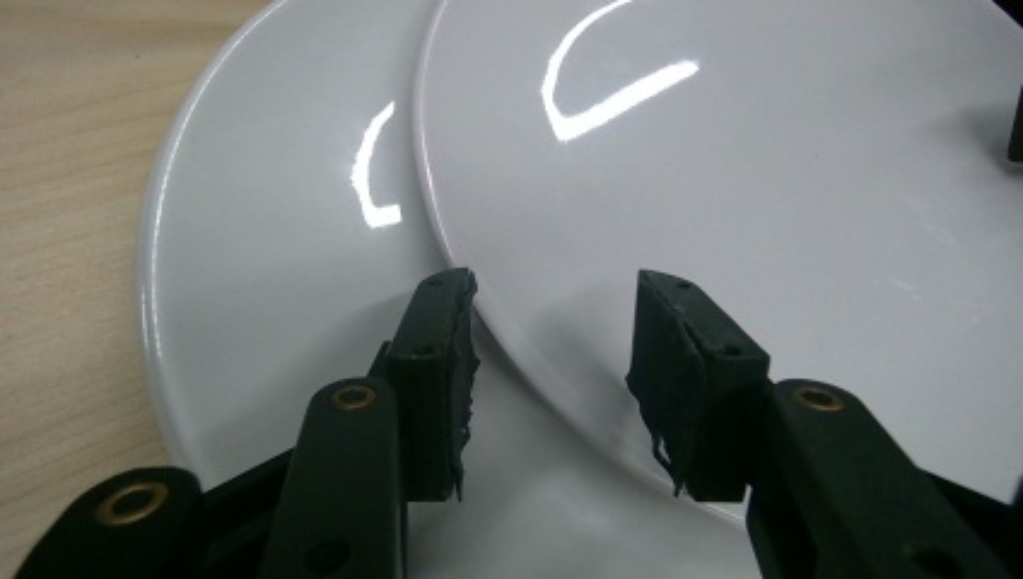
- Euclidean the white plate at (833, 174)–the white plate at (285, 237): 16.1 cm
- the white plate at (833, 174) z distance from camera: 16.4 cm
